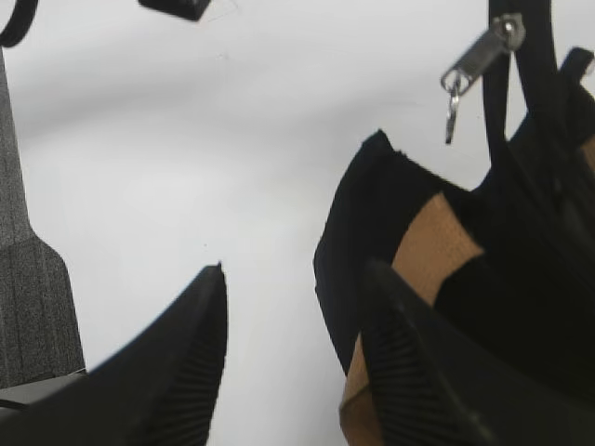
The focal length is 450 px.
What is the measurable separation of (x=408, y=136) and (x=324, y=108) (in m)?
0.08

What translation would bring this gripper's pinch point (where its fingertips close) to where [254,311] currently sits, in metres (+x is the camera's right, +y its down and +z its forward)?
(-0.035, 0.059, 0.241)

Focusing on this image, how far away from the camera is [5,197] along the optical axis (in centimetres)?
135.2

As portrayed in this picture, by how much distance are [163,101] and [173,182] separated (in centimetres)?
9.7

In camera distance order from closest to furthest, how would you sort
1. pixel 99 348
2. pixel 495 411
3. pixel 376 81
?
1. pixel 495 411
2. pixel 99 348
3. pixel 376 81

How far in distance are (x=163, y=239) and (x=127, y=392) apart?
34.6cm

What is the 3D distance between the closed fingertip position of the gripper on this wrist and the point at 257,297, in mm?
253

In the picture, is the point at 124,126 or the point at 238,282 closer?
the point at 238,282

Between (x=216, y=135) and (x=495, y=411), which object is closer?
(x=495, y=411)

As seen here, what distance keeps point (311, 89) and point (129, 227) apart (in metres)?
0.21

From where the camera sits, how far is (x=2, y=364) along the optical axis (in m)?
1.17

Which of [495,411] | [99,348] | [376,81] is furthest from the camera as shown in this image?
[376,81]

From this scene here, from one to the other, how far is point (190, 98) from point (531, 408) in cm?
44.5

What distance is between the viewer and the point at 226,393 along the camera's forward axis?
340 millimetres

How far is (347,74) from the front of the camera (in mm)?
447

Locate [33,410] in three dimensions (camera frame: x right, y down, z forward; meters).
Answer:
(-0.035, 0.027, 0.061)

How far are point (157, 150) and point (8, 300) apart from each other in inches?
41.89

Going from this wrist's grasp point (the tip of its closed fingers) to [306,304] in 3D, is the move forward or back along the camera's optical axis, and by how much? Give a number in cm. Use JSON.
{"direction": "forward", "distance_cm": 23.9}

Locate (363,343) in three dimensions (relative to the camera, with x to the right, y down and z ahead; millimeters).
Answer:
(16, 35, 116)

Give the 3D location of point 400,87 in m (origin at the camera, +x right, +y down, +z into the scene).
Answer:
(0.095, -0.112, 0.432)

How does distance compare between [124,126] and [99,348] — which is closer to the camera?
[99,348]

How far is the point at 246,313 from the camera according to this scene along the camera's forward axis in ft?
1.19

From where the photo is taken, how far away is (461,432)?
58 millimetres

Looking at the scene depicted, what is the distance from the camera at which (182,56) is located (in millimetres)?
487

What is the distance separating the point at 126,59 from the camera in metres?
0.50

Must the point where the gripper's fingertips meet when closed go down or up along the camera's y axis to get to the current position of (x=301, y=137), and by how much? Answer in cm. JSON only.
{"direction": "up", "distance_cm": 8.9}

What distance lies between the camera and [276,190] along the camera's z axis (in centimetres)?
40.5
